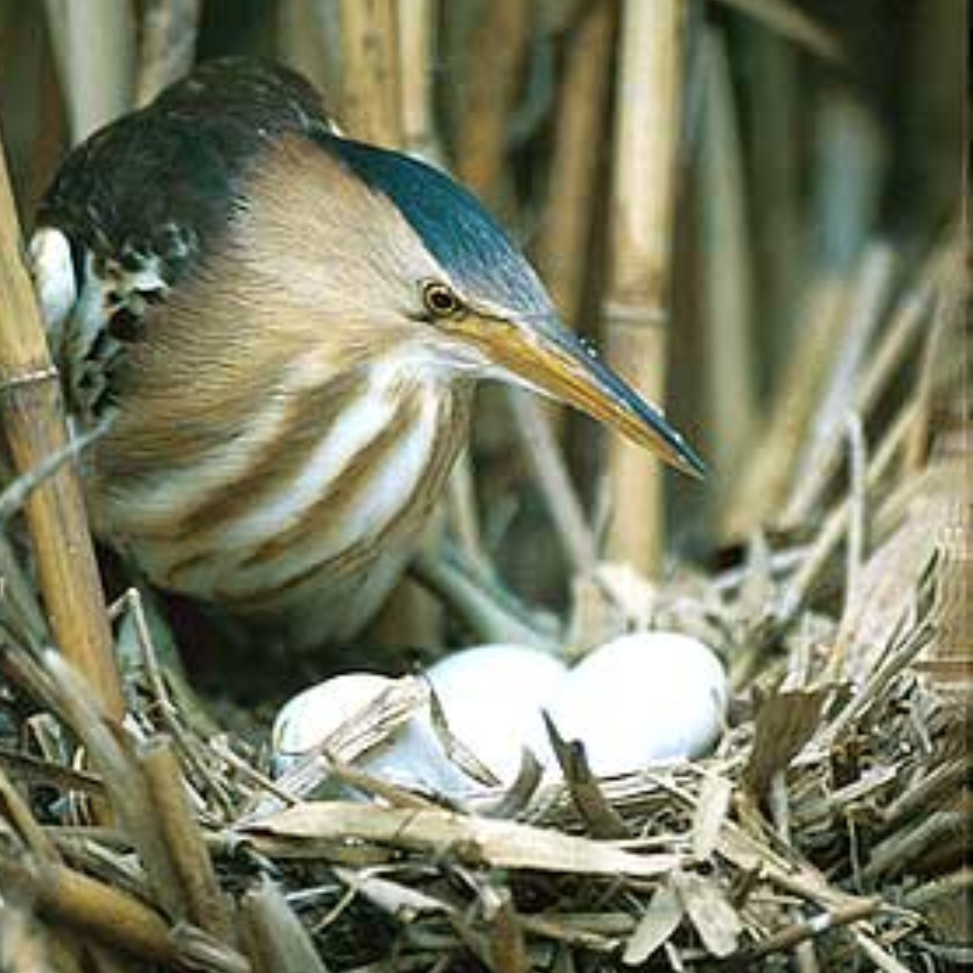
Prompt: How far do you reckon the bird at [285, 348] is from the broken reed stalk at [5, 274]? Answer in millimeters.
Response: ~102 millimeters

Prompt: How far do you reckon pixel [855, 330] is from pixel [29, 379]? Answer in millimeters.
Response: ~280 millimeters

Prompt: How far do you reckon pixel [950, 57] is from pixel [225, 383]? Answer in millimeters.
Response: ~274 millimeters

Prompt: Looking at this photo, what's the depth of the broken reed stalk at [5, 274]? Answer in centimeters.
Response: Roughly 62.6 centimeters from the viewpoint.

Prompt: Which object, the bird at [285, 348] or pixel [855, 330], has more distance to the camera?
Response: pixel [855, 330]

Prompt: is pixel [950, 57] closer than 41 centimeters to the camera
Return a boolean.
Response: false

